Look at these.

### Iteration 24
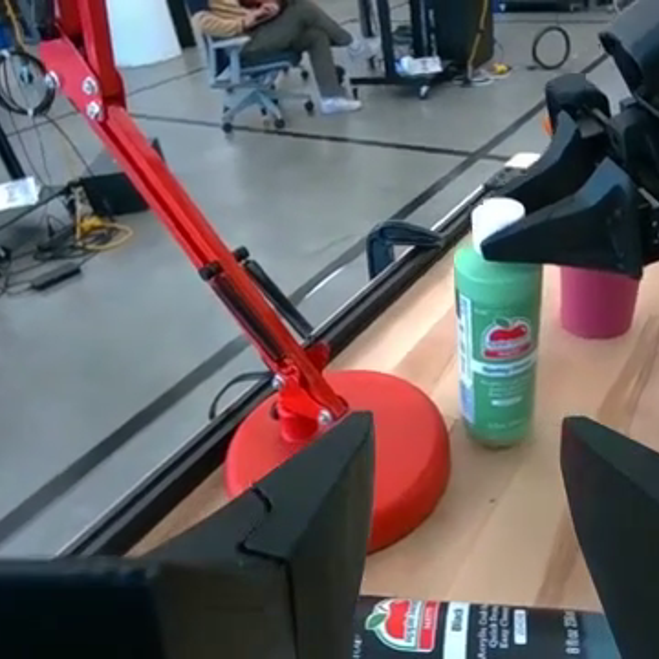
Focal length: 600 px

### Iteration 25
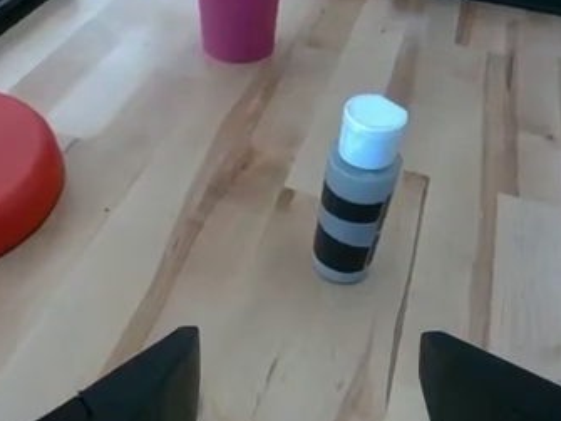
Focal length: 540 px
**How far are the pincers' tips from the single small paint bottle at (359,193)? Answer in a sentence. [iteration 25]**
I estimate 5.7 in.

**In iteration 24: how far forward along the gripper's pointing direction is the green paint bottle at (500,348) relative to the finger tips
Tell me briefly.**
Something like 8.8 in.

